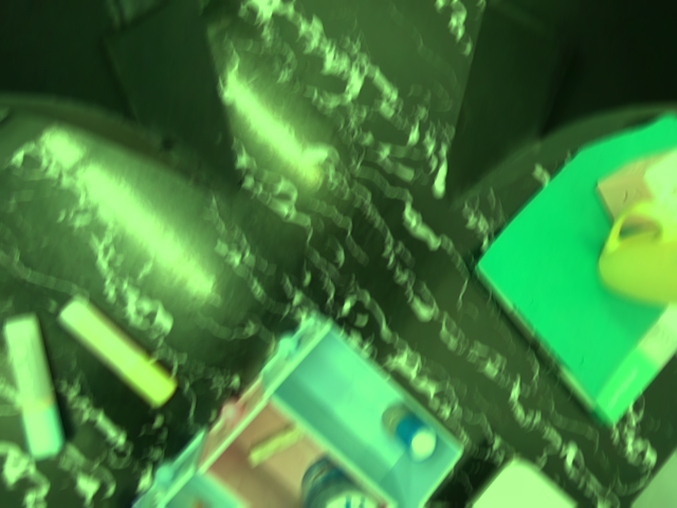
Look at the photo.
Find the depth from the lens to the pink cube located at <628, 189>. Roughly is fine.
Approximately 42cm.
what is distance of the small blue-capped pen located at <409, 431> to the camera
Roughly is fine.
Approximately 36cm.
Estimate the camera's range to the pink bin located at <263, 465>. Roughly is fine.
Approximately 39cm.
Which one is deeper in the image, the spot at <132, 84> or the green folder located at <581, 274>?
The green folder located at <581, 274>.
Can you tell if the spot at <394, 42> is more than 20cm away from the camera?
Yes.
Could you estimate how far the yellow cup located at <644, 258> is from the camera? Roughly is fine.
Approximately 39cm.
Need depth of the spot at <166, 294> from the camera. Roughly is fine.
Approximately 38cm.
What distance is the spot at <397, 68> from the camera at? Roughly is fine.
Approximately 42cm.
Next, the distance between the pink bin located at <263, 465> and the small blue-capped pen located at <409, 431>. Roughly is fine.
Approximately 14cm.
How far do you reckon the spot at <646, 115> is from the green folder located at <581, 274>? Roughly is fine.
Approximately 44cm.
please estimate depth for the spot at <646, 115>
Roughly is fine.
Approximately 7cm.
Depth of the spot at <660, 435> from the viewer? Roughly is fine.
Approximately 47cm.
